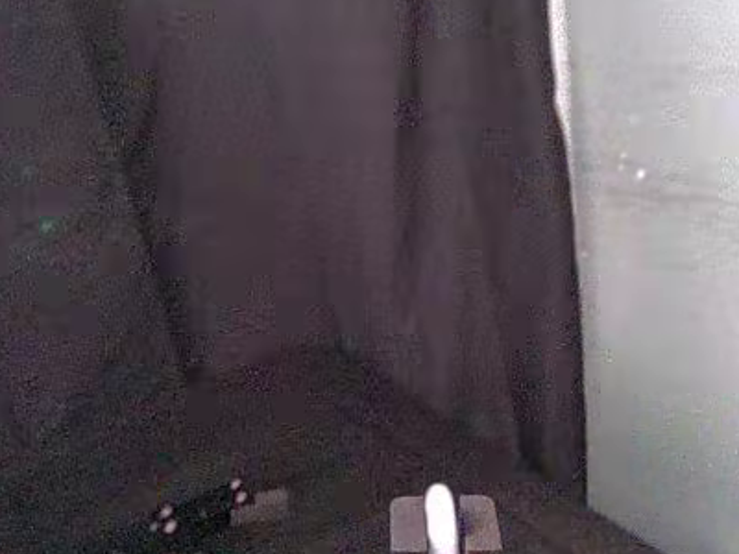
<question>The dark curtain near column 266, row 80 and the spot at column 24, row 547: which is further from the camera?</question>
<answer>dark curtain near column 266, row 80</answer>
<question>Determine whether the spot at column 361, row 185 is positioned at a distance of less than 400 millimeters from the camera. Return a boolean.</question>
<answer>false</answer>
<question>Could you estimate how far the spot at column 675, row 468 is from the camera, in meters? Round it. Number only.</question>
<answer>0.87</answer>
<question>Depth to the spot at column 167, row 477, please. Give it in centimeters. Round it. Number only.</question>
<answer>69</answer>
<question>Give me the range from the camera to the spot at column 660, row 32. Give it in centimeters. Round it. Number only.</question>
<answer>71</answer>
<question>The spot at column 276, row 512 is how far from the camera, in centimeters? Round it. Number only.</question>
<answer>44</answer>
